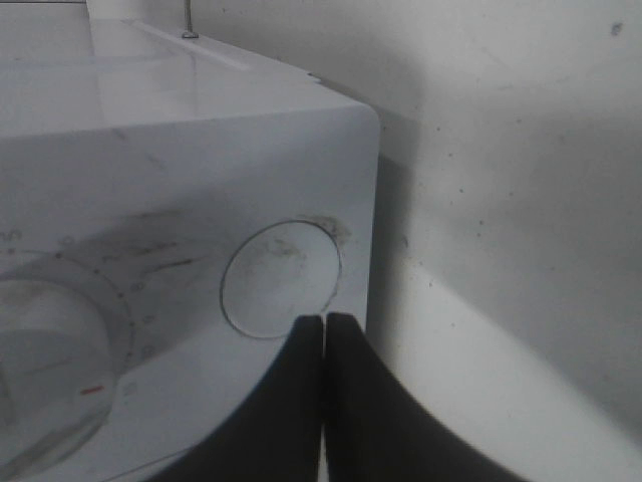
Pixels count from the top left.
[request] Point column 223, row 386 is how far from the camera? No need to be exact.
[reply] 15 centimeters.
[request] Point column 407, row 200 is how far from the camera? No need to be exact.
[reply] 16 centimeters.
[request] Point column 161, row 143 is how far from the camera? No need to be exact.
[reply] 11 centimeters.
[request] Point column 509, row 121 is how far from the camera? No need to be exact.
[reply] 12 centimeters.
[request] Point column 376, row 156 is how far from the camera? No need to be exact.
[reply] 15 centimeters.
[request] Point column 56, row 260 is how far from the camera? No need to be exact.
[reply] 11 centimeters.
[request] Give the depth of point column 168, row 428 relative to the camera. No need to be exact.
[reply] 14 centimeters.
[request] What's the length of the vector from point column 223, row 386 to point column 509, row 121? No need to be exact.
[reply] 11 centimeters.
